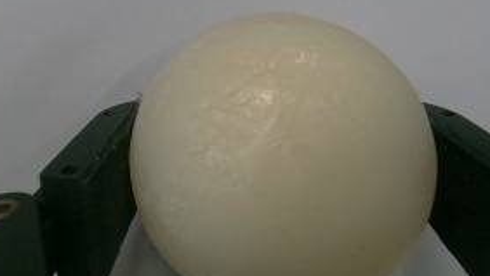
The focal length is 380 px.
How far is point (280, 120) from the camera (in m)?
0.066
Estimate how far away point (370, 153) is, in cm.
6.7
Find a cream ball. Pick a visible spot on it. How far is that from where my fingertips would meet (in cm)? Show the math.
Where the fingertips would meet: pixel (265, 129), depth ≈ 11.4 cm
Cream ball: pixel (285, 162), depth ≈ 6.5 cm
Forward = object depth - fingertip depth = 6.5 - 11.4 = -4.9 cm
Right of the fingertips ≈ -0.1 cm
Down from the fingertips ≈ 0.2 cm
Straight-line distance = √(forward² + right² + down²) = √((-4.9)² + (-0.1)² + 0.2²) = 4.9 cm
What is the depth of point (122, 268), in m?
0.097
